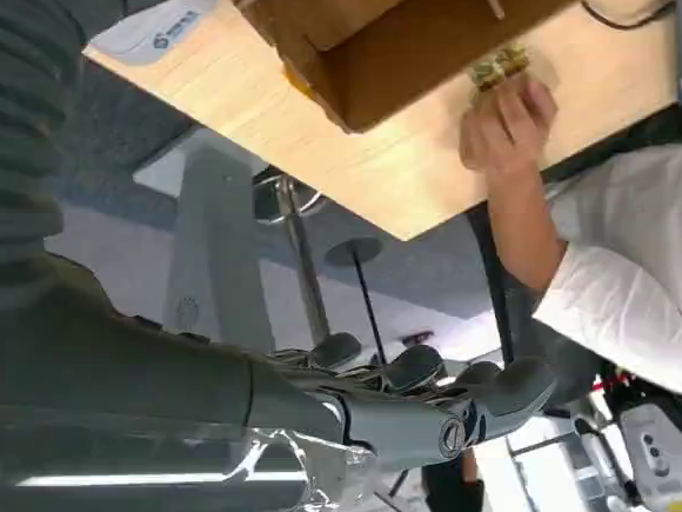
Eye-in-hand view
<question>Which is closer: the spot at [463, 61], the spot at [226, 225]? Tell me briefly.</question>
<answer>The spot at [463, 61], it seems.</answer>
<question>Which one is deeper in the image, the spot at [261, 87] or the box located at [396, 39]? Tell me briefly.</question>
<answer>The spot at [261, 87] is more distant.</answer>
<question>quick check: the spot at [302, 167] or the spot at [393, 38] closer to cam? Tell me briefly.</question>
<answer>The spot at [393, 38] is closer to the camera.</answer>
